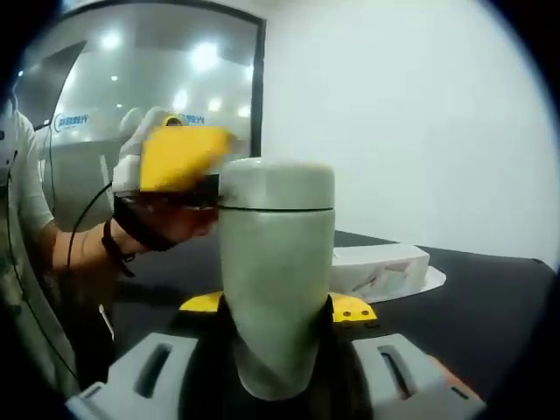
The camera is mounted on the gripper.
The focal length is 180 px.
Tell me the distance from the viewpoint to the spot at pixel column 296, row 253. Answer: The camera is 7.1cm from the spot at pixel column 296, row 253.
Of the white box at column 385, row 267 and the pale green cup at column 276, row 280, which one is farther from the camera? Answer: I think the white box.
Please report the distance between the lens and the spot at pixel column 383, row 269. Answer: I'd estimate 20.4cm.
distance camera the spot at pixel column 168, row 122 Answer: The spot at pixel column 168, row 122 sits about 14.3cm away.
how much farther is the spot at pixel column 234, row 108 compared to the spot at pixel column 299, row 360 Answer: The spot at pixel column 234, row 108 is 82.6cm farther back.
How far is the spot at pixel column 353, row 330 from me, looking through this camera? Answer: About 6.4cm from the camera.
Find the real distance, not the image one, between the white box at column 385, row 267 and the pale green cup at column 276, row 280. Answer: About 19.7cm.
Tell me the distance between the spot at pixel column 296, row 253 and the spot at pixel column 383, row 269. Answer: ~19.5cm
